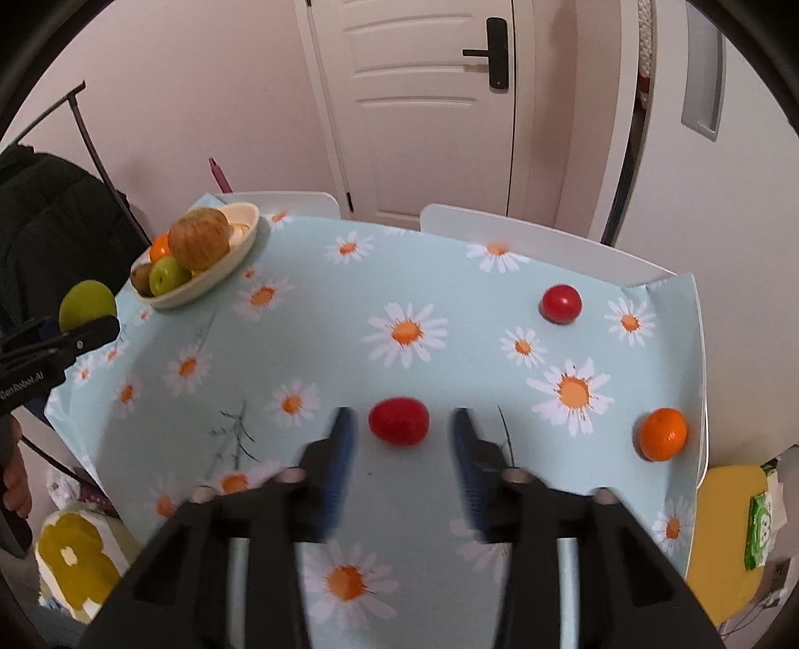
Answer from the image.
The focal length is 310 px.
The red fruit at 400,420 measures 3.4 centimetres across.
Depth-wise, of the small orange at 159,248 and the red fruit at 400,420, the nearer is the red fruit.
